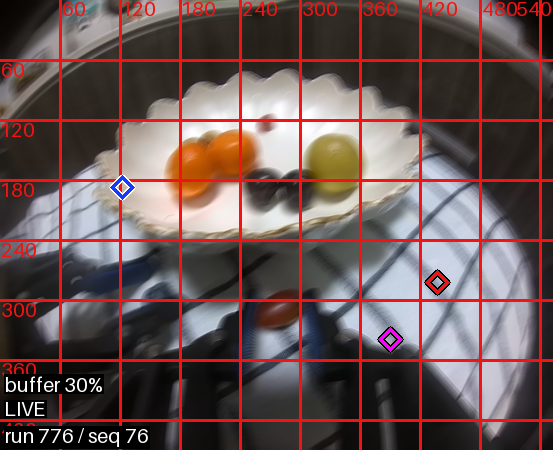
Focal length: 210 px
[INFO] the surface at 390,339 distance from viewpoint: 10.6cm
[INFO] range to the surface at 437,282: 12.4cm
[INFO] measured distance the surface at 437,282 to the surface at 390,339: 6.1cm
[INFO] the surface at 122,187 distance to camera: 12.7cm
